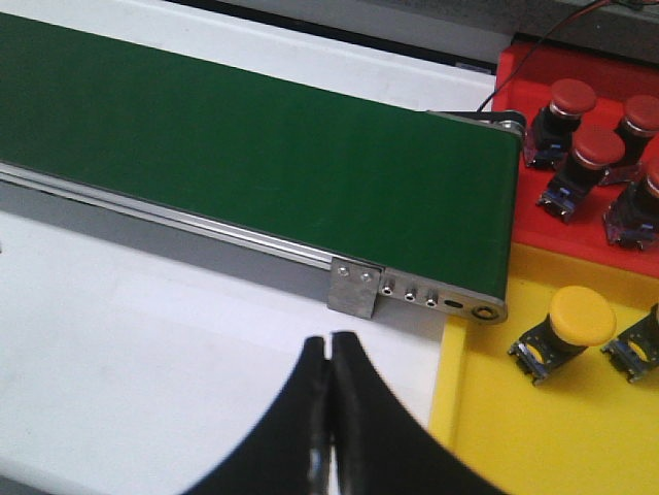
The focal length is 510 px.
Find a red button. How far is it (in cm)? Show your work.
Pixel: (573, 95)
Edge pixels: (552, 96), (595, 96)
Size in the image = 595 - 552 = 43 px
Physical size: about 3.4 cm
Depth = focal length * physical size / size in the image = 510 * 3.4 / 43 = 40.3 cm
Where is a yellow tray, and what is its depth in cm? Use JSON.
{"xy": [580, 432], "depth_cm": 33.5}
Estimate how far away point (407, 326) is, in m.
0.38
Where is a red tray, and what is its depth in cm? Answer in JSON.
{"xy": [616, 79], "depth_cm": 50.9}
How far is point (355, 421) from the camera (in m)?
0.08
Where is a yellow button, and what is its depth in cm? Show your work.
Pixel: (582, 317)
Edge pixels: (549, 316), (614, 316)
Size in the image = 614 - 549 = 65 px
Physical size: about 3.7 cm
Depth = focal length * physical size / size in the image = 510 * 3.7 / 65 = 29.0 cm
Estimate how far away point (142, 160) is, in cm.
36.0
